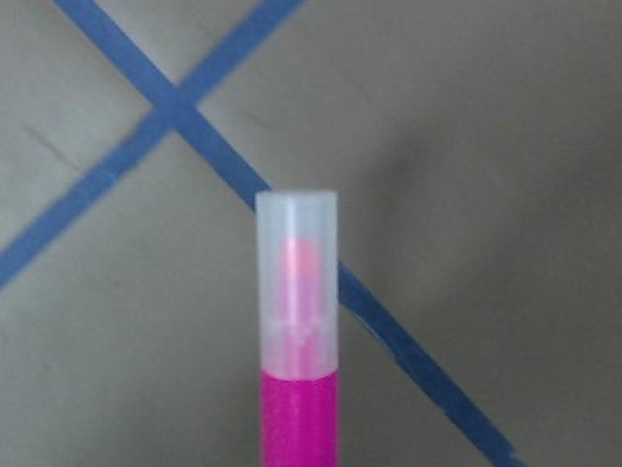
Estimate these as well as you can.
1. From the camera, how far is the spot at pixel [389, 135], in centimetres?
26.1 cm.
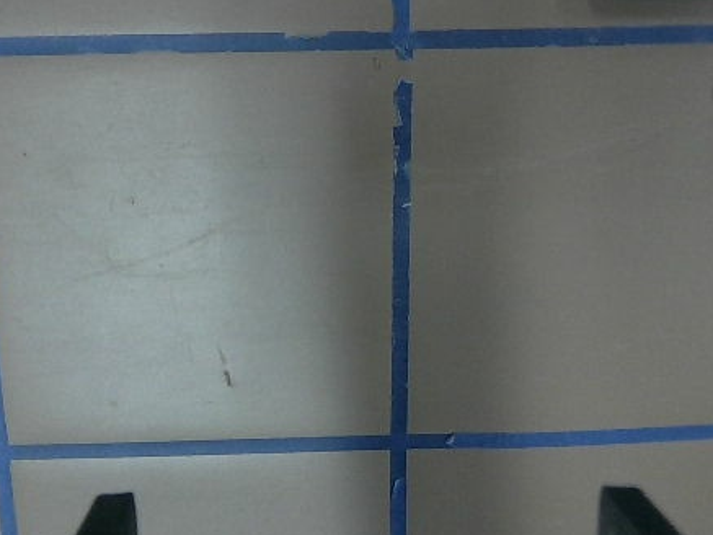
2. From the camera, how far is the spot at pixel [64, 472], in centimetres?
46.5 cm.
